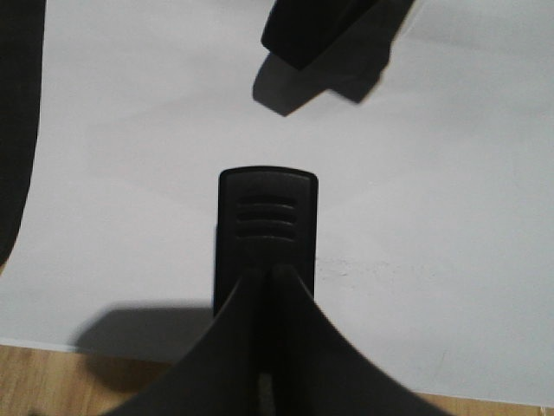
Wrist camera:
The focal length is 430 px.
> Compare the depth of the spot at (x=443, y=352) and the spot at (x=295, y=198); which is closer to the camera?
the spot at (x=295, y=198)
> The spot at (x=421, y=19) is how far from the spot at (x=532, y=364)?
0.200 m
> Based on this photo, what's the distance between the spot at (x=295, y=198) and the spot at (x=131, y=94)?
0.158 m
